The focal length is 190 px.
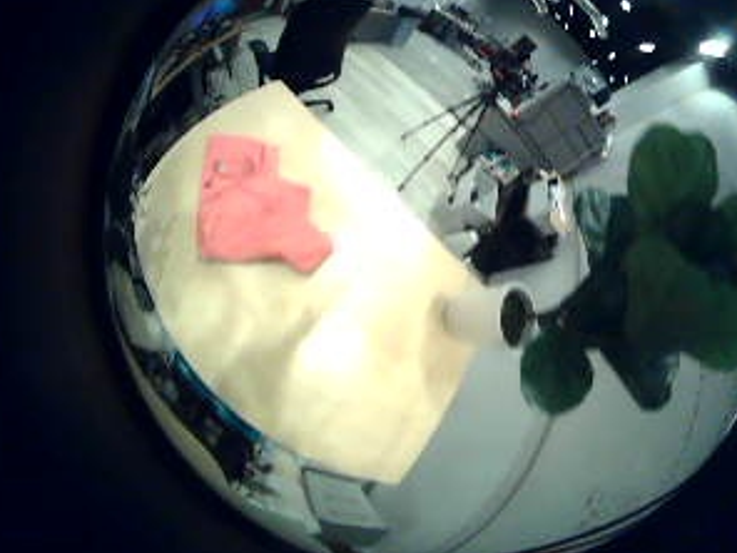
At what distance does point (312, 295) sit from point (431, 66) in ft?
12.858

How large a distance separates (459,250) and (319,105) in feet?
5.754

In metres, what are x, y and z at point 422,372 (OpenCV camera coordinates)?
(0.134, 0.282, 0.513)

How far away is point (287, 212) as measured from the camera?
455 mm

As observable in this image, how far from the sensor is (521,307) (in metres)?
0.406

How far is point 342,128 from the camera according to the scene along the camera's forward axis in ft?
4.355

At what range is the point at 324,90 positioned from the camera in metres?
1.309

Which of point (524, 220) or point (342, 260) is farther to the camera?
point (524, 220)

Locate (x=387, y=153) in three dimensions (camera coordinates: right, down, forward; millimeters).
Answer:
(95, -1044, 1406)

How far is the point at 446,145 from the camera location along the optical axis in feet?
5.219

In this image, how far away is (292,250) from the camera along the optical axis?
1.458 feet

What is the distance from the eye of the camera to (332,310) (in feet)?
1.583

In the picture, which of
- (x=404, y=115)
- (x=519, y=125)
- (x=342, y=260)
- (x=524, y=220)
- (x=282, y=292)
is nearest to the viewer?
(x=282, y=292)

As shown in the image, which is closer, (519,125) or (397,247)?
(397,247)

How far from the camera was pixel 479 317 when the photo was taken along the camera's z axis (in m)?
0.401

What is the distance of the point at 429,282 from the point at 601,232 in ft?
1.517

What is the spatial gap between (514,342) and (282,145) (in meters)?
0.860

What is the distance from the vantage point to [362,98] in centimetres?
139.9

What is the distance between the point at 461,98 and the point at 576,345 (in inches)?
139.33

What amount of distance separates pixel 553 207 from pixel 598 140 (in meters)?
1.112

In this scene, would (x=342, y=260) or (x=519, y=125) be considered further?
(x=519, y=125)

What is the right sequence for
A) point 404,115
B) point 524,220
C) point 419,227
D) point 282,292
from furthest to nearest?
point 404,115, point 524,220, point 419,227, point 282,292

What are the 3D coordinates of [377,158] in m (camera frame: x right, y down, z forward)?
(0.013, -0.960, 1.379)
